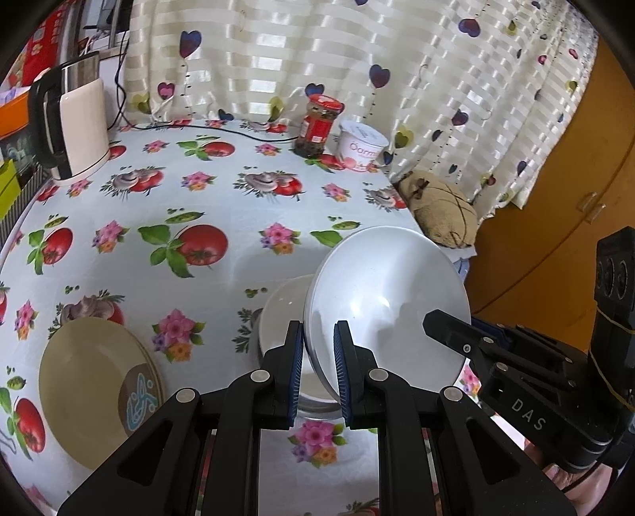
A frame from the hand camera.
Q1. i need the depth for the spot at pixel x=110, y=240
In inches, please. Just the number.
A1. 9.3

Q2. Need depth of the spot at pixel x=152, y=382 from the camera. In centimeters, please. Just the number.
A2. 15.2

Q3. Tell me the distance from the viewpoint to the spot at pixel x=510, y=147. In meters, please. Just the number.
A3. 0.582

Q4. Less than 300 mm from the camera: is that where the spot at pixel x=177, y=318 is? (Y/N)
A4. Y

